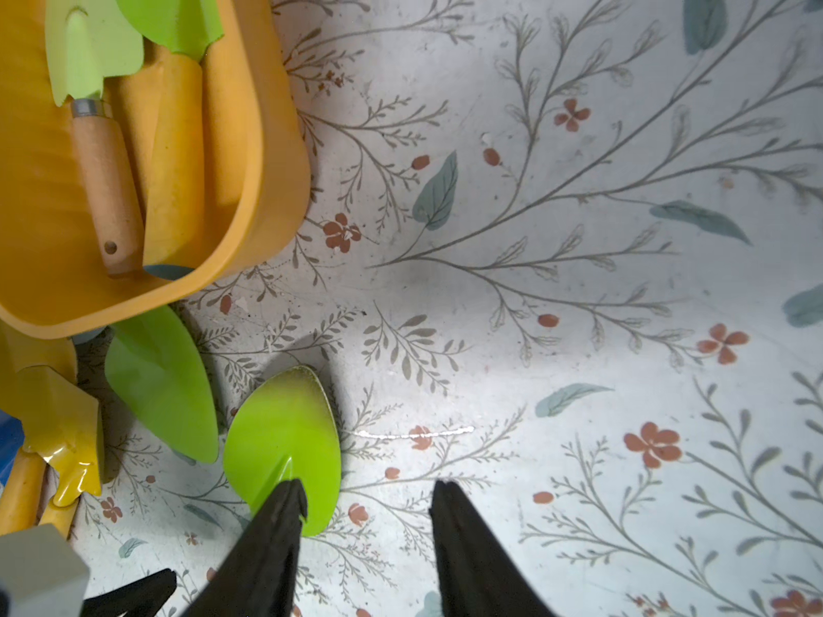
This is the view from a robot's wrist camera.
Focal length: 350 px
- sensor-to-green trowel at column 284, row 444 distance: 19cm.
- the green trowel at column 284, row 444 lateral position vs fingertips: Left 5cm.
